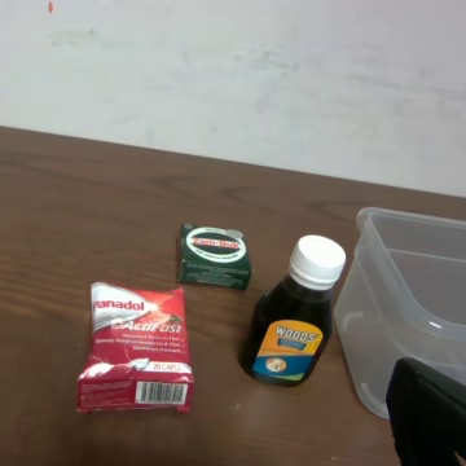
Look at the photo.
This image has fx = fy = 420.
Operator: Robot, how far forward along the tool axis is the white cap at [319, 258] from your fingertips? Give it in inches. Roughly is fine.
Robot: ~5 in
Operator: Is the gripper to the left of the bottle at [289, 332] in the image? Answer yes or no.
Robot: yes
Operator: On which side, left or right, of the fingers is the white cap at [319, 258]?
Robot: right
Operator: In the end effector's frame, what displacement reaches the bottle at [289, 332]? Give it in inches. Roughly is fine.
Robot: right 3 in; down 4 in; forward 6 in
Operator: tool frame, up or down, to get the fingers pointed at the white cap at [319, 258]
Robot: down
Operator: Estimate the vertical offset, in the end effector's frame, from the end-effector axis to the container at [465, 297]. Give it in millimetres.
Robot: down 137 mm
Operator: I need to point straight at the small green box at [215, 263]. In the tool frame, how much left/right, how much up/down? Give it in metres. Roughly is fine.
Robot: right 0.03 m; down 0.11 m
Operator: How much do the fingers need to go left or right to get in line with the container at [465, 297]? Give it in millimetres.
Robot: right 248 mm
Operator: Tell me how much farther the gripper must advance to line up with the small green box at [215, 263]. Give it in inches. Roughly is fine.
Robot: ~10 in
